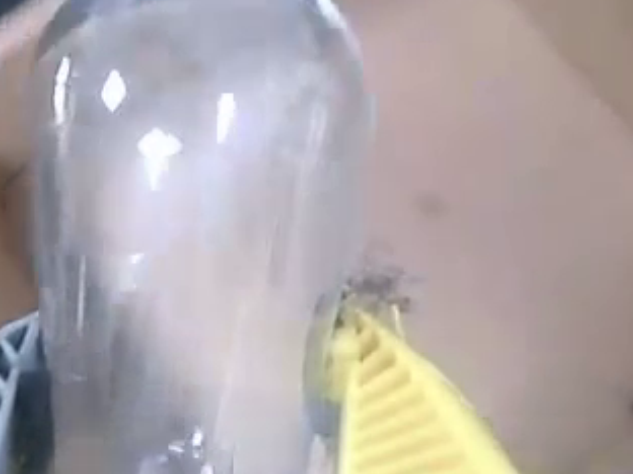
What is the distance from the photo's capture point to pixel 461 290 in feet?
0.88

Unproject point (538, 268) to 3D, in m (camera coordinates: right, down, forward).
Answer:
(0.061, 0.009, 0.265)

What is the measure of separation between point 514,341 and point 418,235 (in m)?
0.04

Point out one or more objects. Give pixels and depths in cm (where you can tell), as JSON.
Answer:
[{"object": "clear bottle", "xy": [189, 201]}, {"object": "cardboard box", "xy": [589, 264], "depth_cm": 26.2}]

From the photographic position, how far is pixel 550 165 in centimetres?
27.5

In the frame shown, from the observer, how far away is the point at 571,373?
25.2 centimetres

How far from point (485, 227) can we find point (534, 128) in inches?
1.34

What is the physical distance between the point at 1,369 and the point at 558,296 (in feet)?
0.59

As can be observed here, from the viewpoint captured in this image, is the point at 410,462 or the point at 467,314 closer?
the point at 410,462

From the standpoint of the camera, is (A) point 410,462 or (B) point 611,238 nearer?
(A) point 410,462

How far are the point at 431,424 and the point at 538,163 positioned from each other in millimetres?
180

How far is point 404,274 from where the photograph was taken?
0.900 feet

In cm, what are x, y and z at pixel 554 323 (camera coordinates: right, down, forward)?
(6.4, 2.3, 25.8)

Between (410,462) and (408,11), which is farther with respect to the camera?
(408,11)

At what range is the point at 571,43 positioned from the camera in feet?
0.92

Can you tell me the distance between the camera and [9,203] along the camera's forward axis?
32.3 cm

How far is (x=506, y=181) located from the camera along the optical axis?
0.28m

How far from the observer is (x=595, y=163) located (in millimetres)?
272
